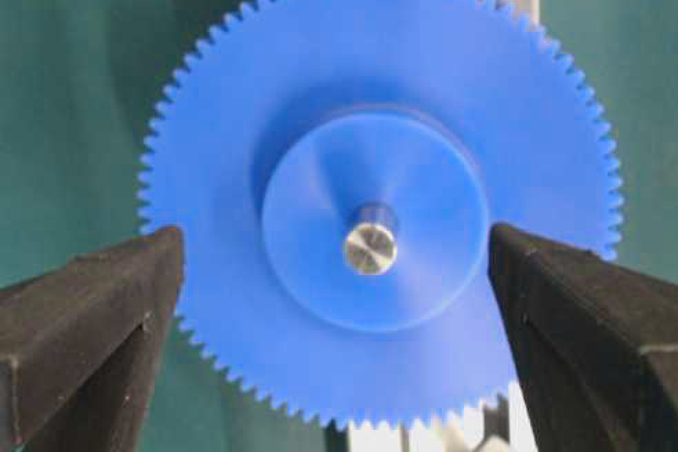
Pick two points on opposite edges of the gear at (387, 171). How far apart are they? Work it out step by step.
Physical size ≈ 11.9 cm
Endpoints: (228, 374), (513, 13)
Size in the image = √((513 - 228)² + (374 - 13)²) = 460 px
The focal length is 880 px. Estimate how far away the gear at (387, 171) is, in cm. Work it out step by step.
Distance = focal length × physical size / size in the image = 880 × 11.9 / 460 = 22.8 cm
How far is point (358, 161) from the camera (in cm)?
20.8
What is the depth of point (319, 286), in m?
0.217
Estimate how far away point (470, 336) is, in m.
0.227
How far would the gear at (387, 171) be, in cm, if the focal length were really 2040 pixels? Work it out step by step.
Distance = focal length × physical size / size in the image = 2040 × 11.9 / 460 = 52.8 cm
